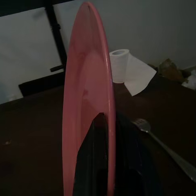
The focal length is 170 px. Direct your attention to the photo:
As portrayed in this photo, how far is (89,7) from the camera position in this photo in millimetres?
104

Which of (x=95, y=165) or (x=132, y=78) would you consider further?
(x=132, y=78)

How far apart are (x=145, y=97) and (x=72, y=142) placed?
274 millimetres

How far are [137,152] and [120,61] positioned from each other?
1.409ft

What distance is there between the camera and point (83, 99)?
0.181 m

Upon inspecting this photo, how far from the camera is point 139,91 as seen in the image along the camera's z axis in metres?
0.430

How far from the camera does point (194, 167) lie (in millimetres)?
226

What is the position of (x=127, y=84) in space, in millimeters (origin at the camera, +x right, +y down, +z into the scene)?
(83, -40, 483)

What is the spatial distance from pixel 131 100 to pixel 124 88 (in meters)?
0.069

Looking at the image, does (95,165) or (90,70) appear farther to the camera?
(90,70)

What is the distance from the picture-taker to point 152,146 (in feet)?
0.880

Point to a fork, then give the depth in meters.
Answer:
(171, 153), 0.249 meters

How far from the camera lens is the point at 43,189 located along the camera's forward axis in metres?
0.234

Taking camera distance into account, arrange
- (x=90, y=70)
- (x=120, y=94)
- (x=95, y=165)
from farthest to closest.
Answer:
(x=120, y=94) → (x=90, y=70) → (x=95, y=165)

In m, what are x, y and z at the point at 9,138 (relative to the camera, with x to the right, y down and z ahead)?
(-0.199, 0.091, 0.363)

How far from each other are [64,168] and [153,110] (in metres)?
0.232

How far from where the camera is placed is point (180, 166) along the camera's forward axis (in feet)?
0.762

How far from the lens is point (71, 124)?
0.673 feet
